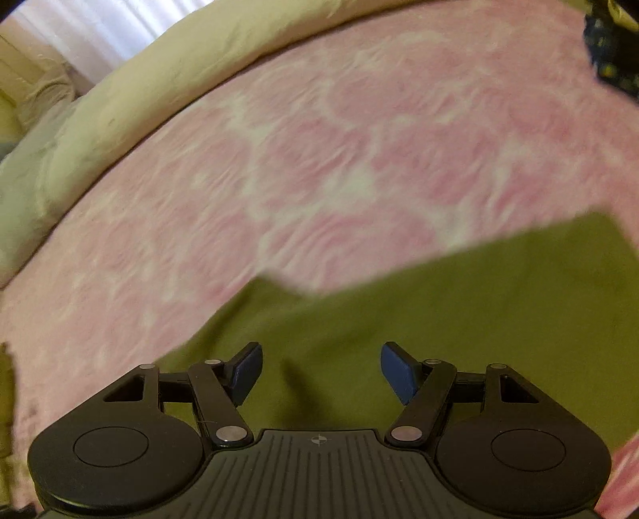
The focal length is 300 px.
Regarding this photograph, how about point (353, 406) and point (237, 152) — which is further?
point (237, 152)

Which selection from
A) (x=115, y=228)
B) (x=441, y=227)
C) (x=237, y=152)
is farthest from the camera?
(x=115, y=228)

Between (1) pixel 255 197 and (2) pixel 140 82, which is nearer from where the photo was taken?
(1) pixel 255 197

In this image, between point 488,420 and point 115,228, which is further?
point 115,228

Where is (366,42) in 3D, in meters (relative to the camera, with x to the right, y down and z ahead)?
(0.074, -0.373, 0.361)

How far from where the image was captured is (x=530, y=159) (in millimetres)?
202

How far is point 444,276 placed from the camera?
0.180 metres

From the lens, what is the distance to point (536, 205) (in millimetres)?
187

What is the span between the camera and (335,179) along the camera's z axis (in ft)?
0.866

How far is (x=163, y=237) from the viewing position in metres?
0.329

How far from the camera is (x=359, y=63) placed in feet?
1.106

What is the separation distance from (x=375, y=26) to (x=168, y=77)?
385 millimetres

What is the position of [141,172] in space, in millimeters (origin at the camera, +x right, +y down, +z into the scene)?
(-307, -181, 426)

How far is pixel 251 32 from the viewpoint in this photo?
1.266 ft

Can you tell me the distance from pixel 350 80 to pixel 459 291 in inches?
12.09

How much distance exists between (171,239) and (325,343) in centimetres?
23.8

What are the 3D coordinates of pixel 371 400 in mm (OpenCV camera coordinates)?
(32, 77, 172)

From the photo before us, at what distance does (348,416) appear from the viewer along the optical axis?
0.172 m

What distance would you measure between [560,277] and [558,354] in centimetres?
5.3

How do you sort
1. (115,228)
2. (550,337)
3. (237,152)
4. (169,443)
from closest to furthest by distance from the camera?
1. (169,443)
2. (550,337)
3. (237,152)
4. (115,228)

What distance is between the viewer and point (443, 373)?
0.284 ft

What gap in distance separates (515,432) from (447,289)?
135 millimetres

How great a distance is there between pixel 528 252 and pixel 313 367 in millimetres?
168
